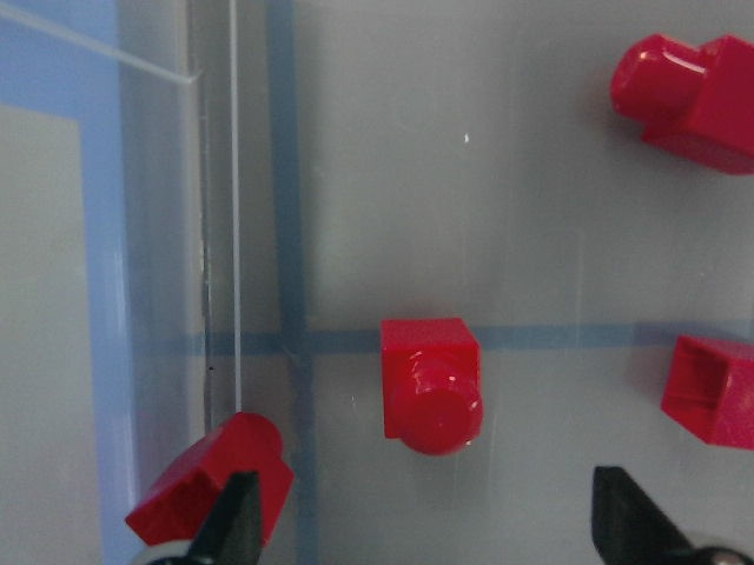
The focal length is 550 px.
> What left/right and up/down correction puts the knob-topped red block at column 689, row 93 dead ahead of the jaws?
83 mm right; 115 mm up
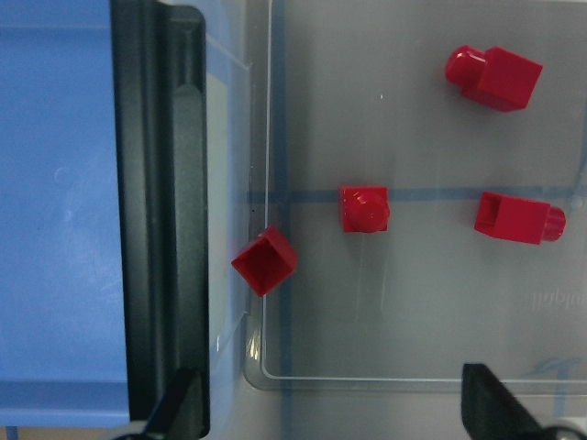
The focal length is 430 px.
> What left/right and up/down correction puts the tiny bright red plastic block at column 268, row 260 dead ahead of the jaws?
32 mm left; 16 mm up
